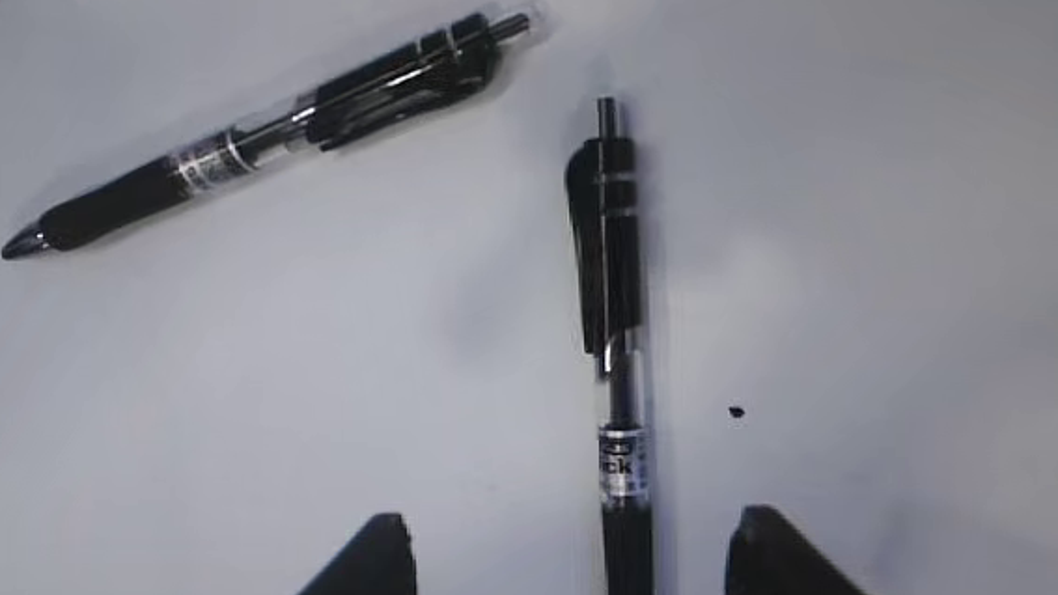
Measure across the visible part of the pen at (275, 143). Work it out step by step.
Actual size ≈ 13.9 cm
Edges: (32, 254), (527, 30)
Size in pixels = √((527 - 32)² + (254 - 30)²) = 543 px
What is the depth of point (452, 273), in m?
0.222
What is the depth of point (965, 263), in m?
0.200
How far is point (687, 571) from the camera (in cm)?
22.0
